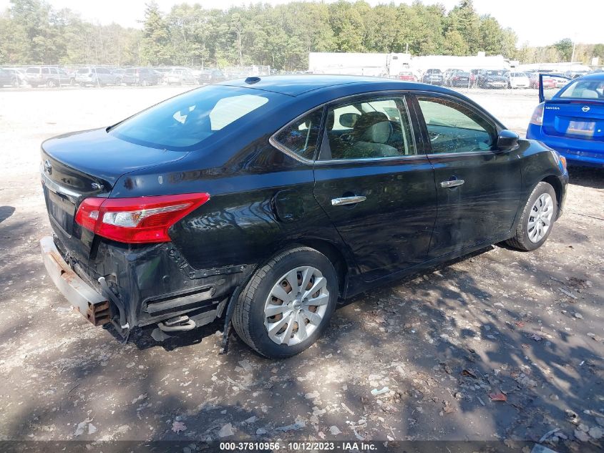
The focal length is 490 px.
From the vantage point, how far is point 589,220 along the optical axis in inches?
245

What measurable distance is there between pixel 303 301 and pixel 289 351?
13.5 inches

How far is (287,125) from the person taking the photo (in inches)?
119

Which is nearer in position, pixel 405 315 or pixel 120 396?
pixel 120 396

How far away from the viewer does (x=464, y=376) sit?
3083 millimetres

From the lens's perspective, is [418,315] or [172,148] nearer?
[172,148]

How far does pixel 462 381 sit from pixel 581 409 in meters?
0.65

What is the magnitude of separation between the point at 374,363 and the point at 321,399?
1.69ft

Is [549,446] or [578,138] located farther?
[578,138]

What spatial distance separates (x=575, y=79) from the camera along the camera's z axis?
8.12m

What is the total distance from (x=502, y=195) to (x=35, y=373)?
3.91m

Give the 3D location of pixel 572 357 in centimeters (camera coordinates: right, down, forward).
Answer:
(183, 89, 330)

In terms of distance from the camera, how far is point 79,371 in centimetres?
309

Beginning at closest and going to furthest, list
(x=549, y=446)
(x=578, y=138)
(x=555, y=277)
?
(x=549, y=446) → (x=555, y=277) → (x=578, y=138)

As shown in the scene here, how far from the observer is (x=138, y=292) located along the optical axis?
8.39ft

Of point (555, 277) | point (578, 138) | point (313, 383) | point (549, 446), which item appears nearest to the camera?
point (549, 446)

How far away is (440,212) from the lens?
3829mm

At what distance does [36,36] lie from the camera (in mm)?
76653

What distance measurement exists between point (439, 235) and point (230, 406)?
211 centimetres

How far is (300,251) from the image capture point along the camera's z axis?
305 centimetres

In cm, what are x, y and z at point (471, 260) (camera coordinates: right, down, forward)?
(171, 35, 492)

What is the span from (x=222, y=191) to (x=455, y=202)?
6.81ft

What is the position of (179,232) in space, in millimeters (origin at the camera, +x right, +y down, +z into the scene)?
(-644, 30, 2572)
